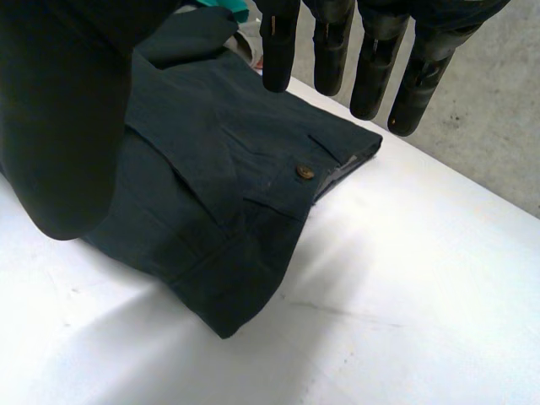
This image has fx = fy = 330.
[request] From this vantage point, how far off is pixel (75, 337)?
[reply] Around 14.4 cm.
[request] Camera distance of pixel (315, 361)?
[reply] Around 17.8 cm.
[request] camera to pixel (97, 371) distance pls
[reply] Around 13.7 cm.
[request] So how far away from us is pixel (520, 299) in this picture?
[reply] Around 30.6 cm.
